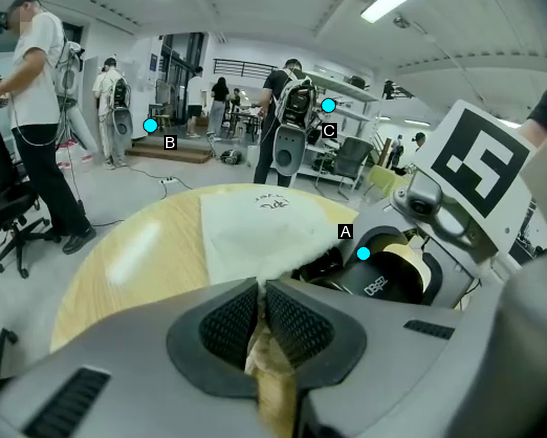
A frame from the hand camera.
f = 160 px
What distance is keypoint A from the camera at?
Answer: Depth: 0.16 metres.
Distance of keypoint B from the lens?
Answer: Its depth is about 3.13 metres.
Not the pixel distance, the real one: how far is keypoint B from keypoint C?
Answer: That's roughly 4.42 metres.
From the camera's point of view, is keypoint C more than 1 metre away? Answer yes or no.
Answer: Yes
